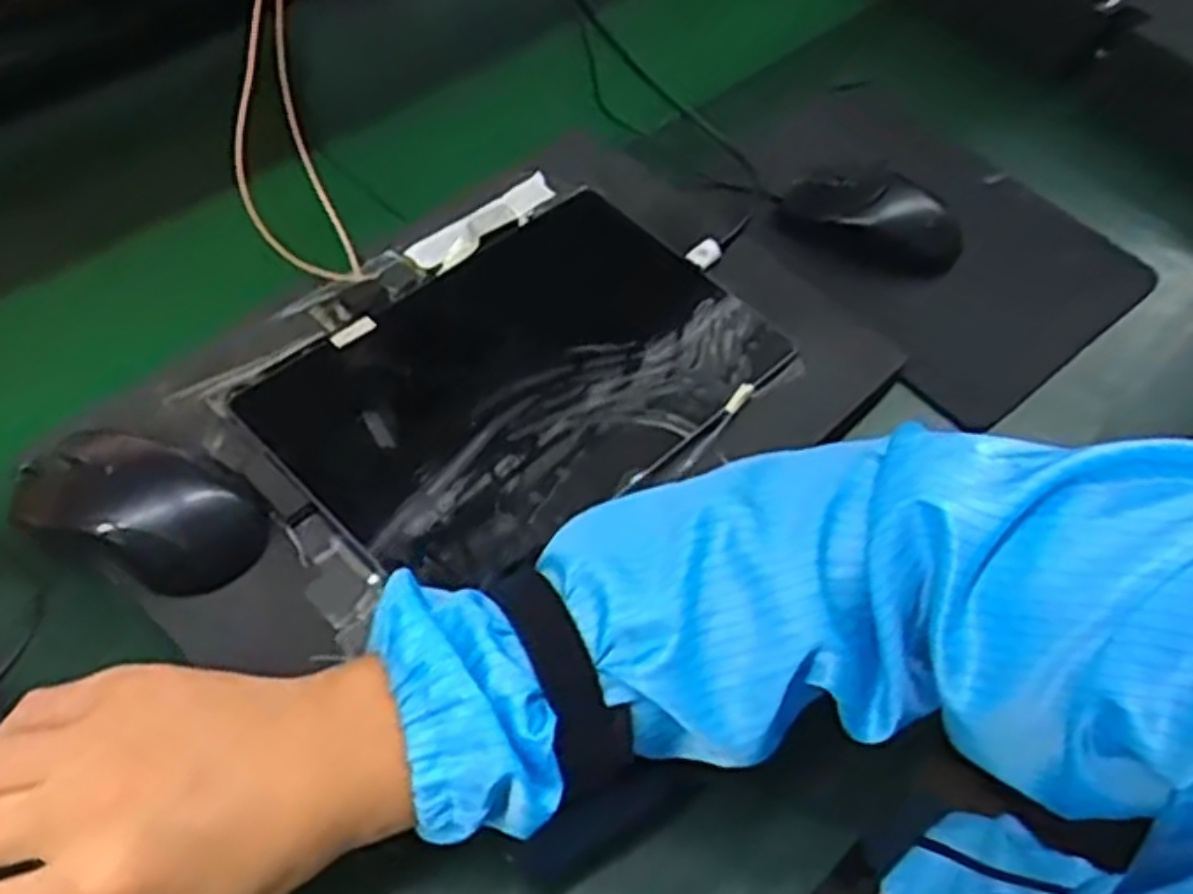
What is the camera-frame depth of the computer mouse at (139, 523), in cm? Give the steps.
Edges: (34, 458), (257, 562)
Real span across the view ~ 11.1 cm
Apparent span = sqrt((257 - 34)**2 + (562 - 458)**2) = 246 px
Focal length ~ 1070 px
Depth = focal length * real span / apparent span = 1070 * 11.1 / 246 = 48.3 cm
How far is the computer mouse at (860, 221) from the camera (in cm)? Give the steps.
Edges: (789, 187), (962, 250)
Real span across the view ~ 11.8 cm
Apparent span = sqrt((962 - 789)**2 + (250 - 187)**2) = 184 px
Depth = focal length * real span / apparent span = 1070 * 11.8 / 184 = 68.6 cm
